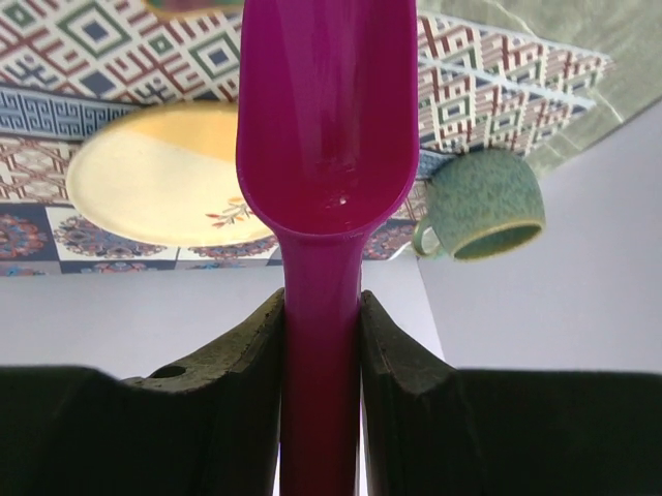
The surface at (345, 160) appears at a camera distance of 4.6 inches.
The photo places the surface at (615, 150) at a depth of 17.2 inches.
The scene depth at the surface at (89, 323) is 18.2 inches.
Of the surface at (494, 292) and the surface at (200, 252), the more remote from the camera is the surface at (494, 292).
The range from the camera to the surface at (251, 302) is 21.5 inches.
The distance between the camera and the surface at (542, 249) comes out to 19.7 inches.
